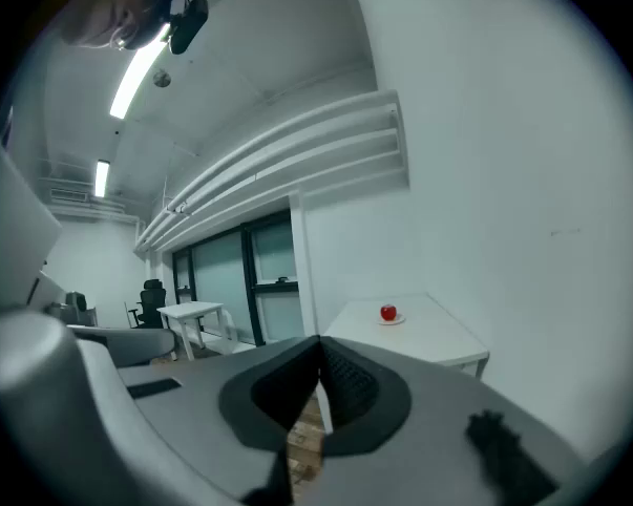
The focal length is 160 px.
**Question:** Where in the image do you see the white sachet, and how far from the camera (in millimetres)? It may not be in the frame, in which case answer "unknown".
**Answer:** unknown

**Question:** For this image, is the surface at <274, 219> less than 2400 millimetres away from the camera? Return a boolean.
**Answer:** True

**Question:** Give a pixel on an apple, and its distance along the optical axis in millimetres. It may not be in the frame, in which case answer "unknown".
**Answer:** <388, 313>, 692 millimetres

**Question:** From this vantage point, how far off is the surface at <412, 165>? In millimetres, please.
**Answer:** 914 millimetres

